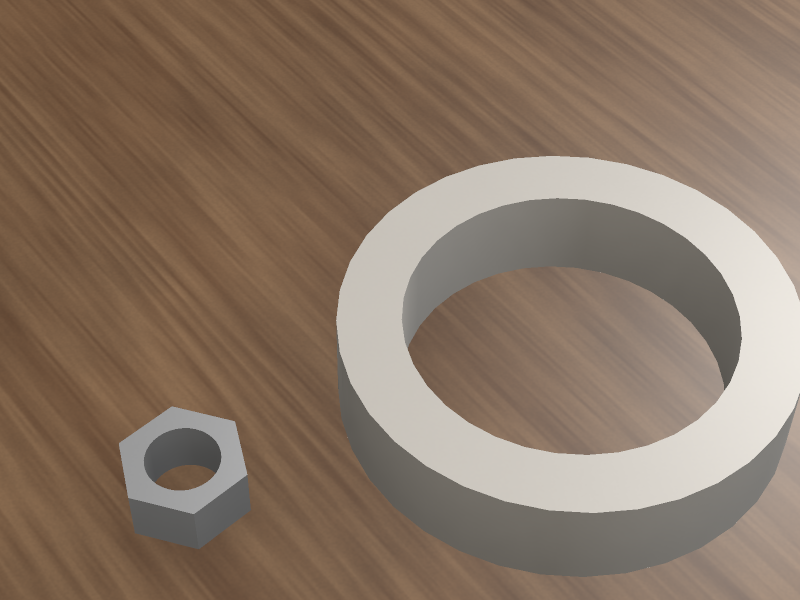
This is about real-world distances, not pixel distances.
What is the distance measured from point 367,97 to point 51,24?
0.095 metres

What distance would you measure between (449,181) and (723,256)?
6.8 cm

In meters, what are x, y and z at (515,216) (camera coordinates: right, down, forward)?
(0.028, -0.020, 0.409)

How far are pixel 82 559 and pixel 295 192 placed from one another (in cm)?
12.0

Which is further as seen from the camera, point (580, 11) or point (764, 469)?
point (580, 11)

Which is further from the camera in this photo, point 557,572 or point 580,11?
point 580,11

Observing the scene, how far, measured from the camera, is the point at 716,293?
0.396m

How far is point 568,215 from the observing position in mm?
411

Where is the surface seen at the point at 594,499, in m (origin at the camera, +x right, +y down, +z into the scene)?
(0.040, 0.041, 0.349)

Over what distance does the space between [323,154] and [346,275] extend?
7.0 centimetres

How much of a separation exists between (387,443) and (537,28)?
6.69 inches

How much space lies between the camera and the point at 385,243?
39.6cm

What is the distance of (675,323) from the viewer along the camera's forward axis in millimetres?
413

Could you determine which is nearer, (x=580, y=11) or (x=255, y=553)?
(x=255, y=553)

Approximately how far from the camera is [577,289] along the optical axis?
420 millimetres

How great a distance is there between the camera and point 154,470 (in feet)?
1.238

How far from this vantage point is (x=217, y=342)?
40.7cm

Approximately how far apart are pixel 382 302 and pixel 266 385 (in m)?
0.037

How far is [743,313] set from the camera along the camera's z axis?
0.383m

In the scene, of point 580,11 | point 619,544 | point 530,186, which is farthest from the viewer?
point 580,11

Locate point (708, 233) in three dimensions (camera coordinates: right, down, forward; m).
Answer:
(0.072, -0.016, 0.399)

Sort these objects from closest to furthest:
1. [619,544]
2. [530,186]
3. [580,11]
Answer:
[619,544] < [530,186] < [580,11]

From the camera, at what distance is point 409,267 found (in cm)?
39.1
